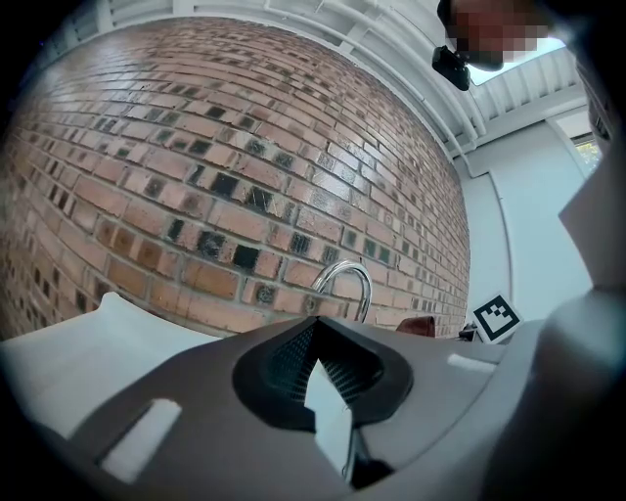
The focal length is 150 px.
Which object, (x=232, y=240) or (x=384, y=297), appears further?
(x=384, y=297)

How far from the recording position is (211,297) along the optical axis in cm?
23.8

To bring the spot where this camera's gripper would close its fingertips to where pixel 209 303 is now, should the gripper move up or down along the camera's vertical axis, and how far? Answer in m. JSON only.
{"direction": "down", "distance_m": 0.051}

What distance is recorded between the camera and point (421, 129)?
78.5 centimetres

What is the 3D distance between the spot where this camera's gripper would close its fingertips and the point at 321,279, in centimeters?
12.8

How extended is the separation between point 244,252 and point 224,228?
0.202 ft

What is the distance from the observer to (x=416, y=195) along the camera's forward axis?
564 millimetres

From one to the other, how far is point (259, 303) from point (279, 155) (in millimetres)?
342

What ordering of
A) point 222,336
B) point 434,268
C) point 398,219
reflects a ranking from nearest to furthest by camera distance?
point 222,336
point 398,219
point 434,268

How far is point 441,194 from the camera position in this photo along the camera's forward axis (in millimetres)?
734

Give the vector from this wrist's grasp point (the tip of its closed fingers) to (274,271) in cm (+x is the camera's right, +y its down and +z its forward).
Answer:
(-8.8, -0.7, 18.4)

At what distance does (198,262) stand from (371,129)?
2.400 ft

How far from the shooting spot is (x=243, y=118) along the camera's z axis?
0.933 ft

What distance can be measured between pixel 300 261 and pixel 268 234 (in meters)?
0.09

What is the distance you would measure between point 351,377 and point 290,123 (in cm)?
51.4

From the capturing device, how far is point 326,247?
34.9 cm

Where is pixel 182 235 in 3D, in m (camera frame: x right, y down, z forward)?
(-0.247, -0.025, 0.224)

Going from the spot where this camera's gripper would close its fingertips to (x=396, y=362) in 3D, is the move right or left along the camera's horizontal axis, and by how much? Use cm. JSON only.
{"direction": "right", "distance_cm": 2.8}

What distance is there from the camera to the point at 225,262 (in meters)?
0.26

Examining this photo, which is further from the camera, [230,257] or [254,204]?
[254,204]

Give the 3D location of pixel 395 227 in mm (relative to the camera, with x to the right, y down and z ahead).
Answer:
(284, -74, 470)

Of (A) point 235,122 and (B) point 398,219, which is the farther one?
(B) point 398,219

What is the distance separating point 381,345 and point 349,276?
1.030 ft

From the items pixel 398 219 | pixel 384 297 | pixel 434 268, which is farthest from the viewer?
pixel 434 268

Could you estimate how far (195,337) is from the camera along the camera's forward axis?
20.8 centimetres

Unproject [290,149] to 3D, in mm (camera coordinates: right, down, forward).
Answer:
(-60, -254, 332)

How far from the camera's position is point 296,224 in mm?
324
